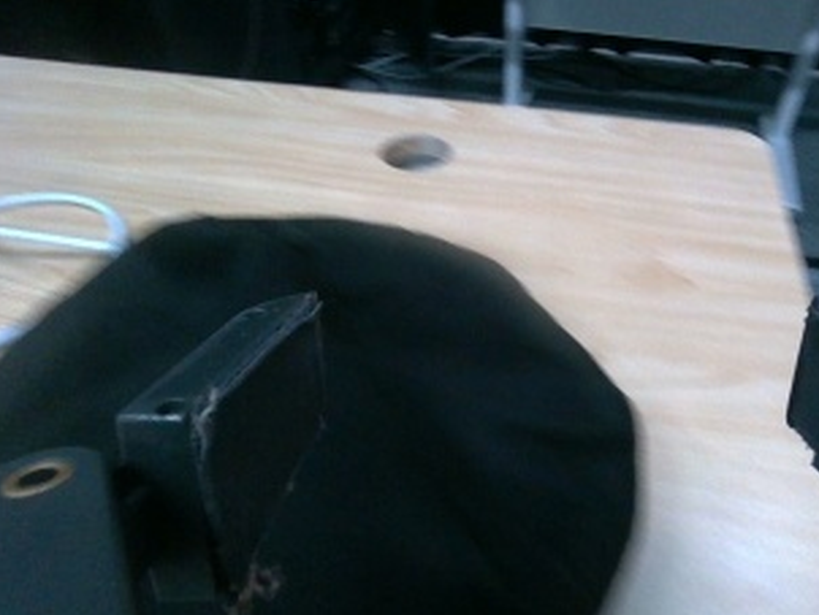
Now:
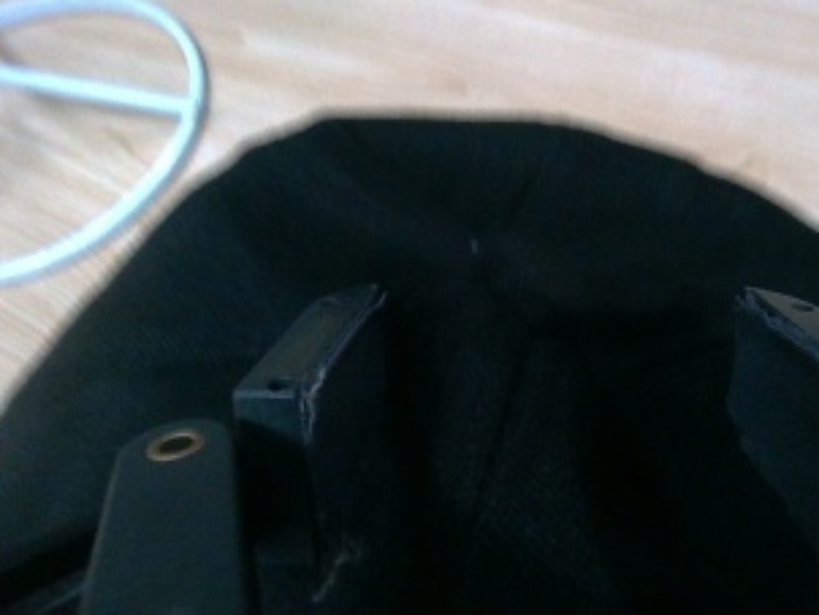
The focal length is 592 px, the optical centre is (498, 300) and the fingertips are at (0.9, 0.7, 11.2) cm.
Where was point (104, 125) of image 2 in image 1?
[47, 265]
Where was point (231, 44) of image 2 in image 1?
[145, 217]
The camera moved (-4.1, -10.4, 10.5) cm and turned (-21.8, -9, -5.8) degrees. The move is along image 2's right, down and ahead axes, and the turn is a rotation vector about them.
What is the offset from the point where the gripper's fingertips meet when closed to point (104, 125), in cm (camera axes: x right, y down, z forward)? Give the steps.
In image 1: (47, 265)
Lens distortion: small
With the camera's turn undone = (47, 265) rotated by (21.8, 9, 5.8) degrees = (157, -5)
Parallax in y = -5 − 125 = -130 px
Pixels from centre = -5 − 300 = -305 px
Depth = (focal length × move down − pixels from centre × move ahead) ÷ parallax = (592 × (-10.4) − (-305) × 10.5) ÷ (-130) = (-6156.8 − (-3202.5)) ÷ (-130) = -2954.3 ÷ (-130) = 22.7 cm
Right of the camera = (x − centre x) × depth ÷ focal length = (104 − 498) × 22.7 ÷ 592 = -15.1 cm
Down from the camera = (y − centre y) × depth ÷ focal length = (125 − 300) × 22.7 ÷ 592 = -6.7 cm
Offset = (right, down, depth) − fingertips = (-15.1, -6.7, 22.7) − (0.9, 0.7, 11.2) = (-16.0, -7.4, 11.5) cm
If I closed now, would that point be between the fingertips? no
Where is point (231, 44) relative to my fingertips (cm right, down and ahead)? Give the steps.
In image 1: (145, 217)
Lens distortion: small
With the camera's turn undone = (145, 217) rotated by (21.8, 9, 5.8) degrees = (244, -56)
Parallax in y = -56 − 44 = -100 px
Pixels from centre = -56 − 300 = -356 px
Depth = (focal length × move down − pixels from centre × move ahead) ÷ parallax = (592 × (-10.4) − (-356) × 10.5) ÷ (-100) = (-6156.8 − (-3738)) ÷ (-100) = -2418.8 ÷ (-100) = 24.2 cm
Right of the camera ≈ -11.0 cm
Down from the camera ≈ -10.6 cm
Offset = (right, down, depth) − fingertips = (-11.0, -10.6, 24.2) − (0.9, 0.7, 11.2) = (-11.9, -11.3, 13.0) cm
If I closed now, would that point be between the fingertips? no
